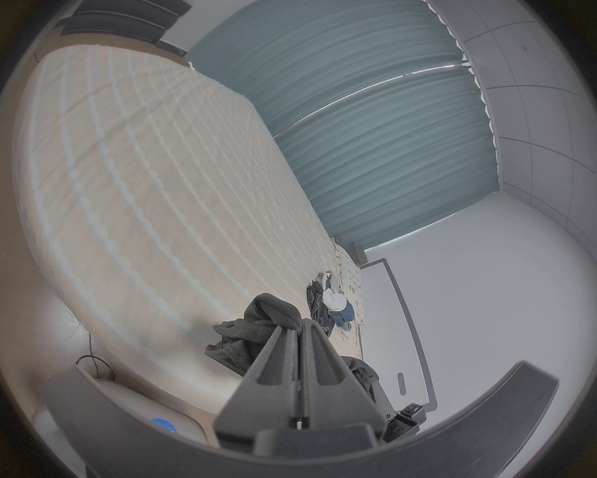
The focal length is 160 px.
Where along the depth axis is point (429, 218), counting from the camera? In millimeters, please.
1659 mm
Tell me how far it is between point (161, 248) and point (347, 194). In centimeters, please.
173.9 cm
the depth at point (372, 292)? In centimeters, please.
141.1 cm
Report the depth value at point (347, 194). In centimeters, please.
170.1 cm
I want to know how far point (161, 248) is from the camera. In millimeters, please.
232 mm
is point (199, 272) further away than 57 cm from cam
No
